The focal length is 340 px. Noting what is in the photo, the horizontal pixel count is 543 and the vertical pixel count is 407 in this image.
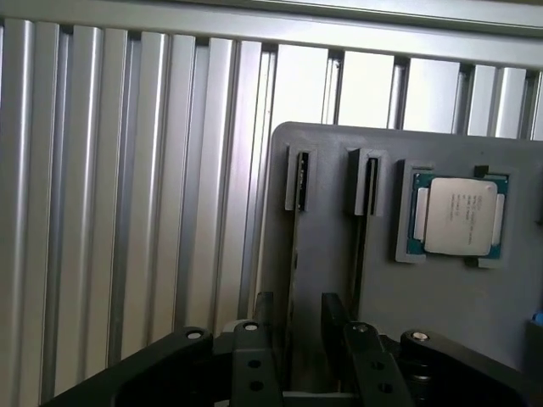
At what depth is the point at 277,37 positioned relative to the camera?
0.198 metres

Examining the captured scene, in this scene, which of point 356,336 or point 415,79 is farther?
point 415,79

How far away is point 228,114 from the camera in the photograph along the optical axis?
7.96 inches

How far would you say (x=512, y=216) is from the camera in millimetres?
185

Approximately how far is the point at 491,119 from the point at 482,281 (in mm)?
98

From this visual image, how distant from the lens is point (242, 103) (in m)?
0.201

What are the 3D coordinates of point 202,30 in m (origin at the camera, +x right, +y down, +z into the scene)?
(-0.041, -0.105, 0.197)

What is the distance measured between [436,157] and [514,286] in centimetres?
9.1

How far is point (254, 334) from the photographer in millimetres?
104

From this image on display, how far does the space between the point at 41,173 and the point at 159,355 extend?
0.169 meters

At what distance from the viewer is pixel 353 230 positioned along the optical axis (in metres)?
0.195

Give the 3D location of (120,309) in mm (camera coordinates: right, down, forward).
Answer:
(-94, 64, 208)

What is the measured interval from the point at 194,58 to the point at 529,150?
20.6 centimetres

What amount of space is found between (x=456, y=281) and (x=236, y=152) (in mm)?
153

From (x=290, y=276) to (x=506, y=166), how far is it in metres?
0.142

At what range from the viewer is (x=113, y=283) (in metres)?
0.206

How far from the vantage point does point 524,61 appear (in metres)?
0.200

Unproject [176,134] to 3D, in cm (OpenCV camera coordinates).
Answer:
(-5.7, -4.4, 20.2)

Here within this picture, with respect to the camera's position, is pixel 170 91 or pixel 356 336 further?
pixel 170 91

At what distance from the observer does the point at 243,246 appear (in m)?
0.205
